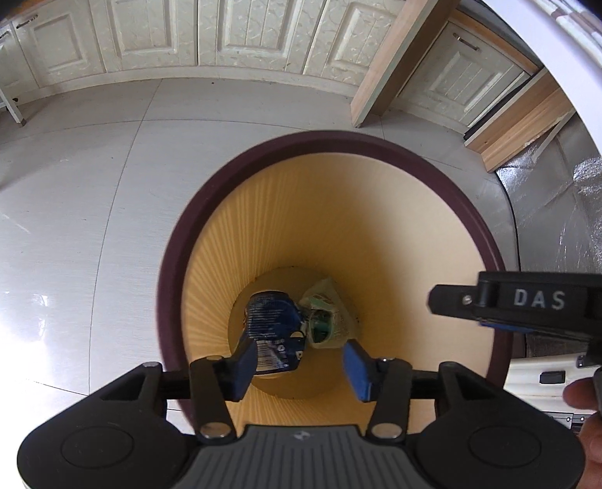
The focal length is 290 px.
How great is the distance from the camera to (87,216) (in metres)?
0.615

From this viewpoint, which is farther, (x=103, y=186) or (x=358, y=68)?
(x=358, y=68)

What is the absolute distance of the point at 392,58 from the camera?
0.631m

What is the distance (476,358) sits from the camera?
0.610 feet

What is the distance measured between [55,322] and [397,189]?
0.780 metres

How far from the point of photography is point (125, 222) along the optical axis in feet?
2.082

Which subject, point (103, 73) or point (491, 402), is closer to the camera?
point (491, 402)

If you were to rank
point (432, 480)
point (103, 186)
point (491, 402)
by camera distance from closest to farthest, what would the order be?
point (432, 480), point (491, 402), point (103, 186)

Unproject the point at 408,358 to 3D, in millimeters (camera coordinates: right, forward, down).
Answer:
(115, 275, 118)

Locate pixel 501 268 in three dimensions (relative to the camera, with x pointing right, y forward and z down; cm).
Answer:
(15.7, 18.8, 1.4)

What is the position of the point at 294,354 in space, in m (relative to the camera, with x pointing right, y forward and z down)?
(-0.008, 0.338, 0.134)

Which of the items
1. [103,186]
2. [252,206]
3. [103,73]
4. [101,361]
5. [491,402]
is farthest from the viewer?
[103,73]

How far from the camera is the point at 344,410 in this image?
0.893ft

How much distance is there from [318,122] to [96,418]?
0.931 meters

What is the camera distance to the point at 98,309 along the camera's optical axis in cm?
55.0

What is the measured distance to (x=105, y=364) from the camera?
0.513 meters

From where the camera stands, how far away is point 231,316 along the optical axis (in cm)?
34.7

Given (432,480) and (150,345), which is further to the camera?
(150,345)

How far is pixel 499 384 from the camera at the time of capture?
15.9 cm

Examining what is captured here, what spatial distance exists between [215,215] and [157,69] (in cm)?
94.8

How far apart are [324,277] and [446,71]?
85.7 cm

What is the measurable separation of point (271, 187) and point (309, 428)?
0.583ft

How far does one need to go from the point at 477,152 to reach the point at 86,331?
1.489 metres
